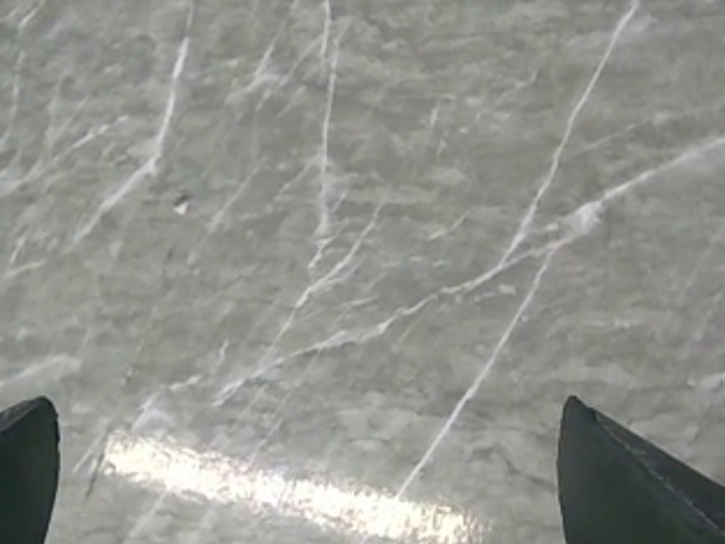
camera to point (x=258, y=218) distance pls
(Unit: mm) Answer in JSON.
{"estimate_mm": 522}
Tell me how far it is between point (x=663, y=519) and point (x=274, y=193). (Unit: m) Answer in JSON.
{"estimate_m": 0.441}
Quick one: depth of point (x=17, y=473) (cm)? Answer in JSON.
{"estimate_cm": 12.9}
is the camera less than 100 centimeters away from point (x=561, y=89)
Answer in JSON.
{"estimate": true}
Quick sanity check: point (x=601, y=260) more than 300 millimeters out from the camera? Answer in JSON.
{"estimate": true}
